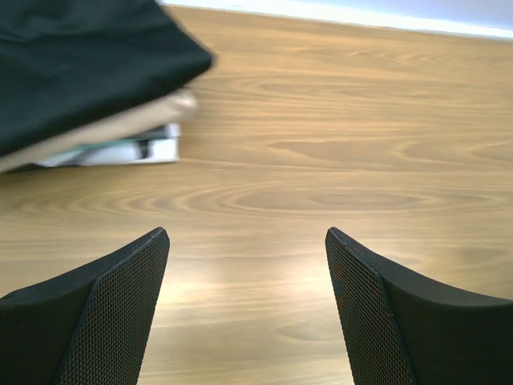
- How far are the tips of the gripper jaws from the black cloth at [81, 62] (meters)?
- 0.239 m
